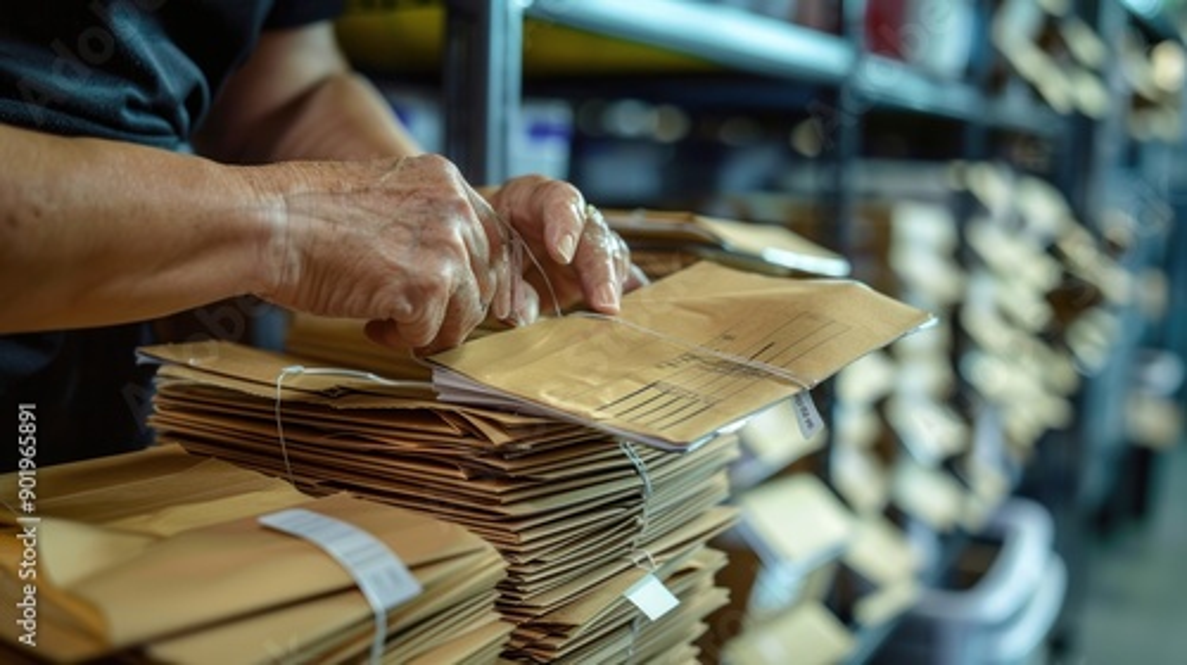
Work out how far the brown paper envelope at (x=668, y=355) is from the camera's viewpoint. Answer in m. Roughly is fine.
0.82 m

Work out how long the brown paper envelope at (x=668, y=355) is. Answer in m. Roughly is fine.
0.24 m

